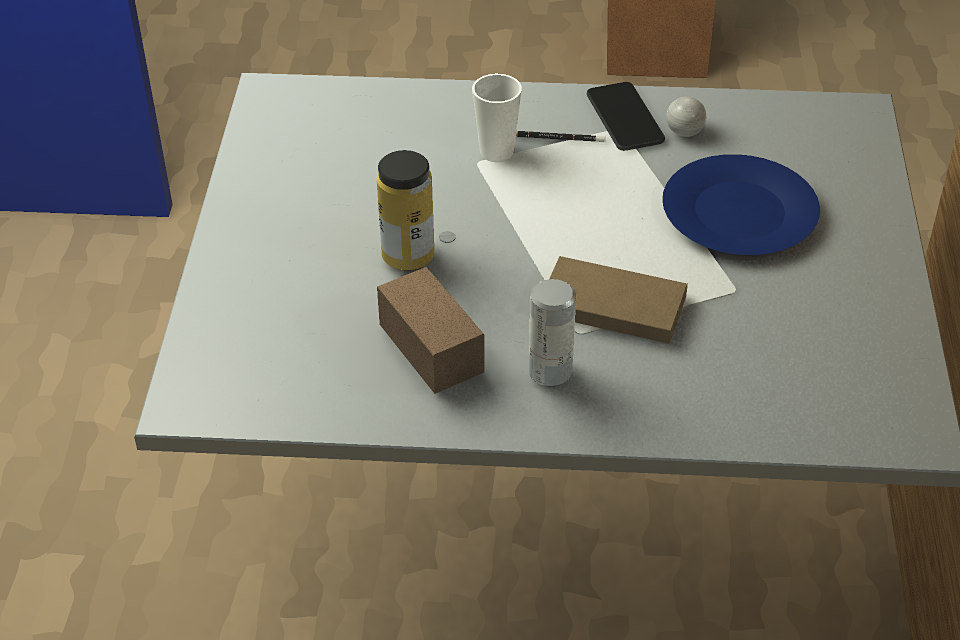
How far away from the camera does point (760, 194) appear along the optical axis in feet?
7.053

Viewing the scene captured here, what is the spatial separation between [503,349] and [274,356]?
11.10 inches

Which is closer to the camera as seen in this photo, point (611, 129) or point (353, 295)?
point (353, 295)

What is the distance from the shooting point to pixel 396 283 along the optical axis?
6.357 ft

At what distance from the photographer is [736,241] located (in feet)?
6.806

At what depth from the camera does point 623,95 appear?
230.7 centimetres

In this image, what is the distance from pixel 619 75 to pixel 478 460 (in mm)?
1998

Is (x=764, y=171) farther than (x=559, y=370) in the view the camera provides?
Yes

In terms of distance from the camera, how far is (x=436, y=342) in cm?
186.4

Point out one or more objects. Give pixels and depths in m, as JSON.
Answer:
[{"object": "cup", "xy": [496, 115], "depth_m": 2.144}, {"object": "box", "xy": [431, 329], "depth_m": 1.879}]

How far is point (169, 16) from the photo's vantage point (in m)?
3.860

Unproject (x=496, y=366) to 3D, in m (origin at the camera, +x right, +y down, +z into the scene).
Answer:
(0.020, 0.057, 1.928)

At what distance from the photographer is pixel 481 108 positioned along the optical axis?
2.145 metres

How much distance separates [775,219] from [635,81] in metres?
1.598

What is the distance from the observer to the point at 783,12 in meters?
3.855

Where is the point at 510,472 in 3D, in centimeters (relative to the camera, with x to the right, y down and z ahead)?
(5.4, 27.1, 280.9)

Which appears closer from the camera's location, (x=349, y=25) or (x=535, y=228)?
(x=535, y=228)

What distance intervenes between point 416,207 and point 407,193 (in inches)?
1.04
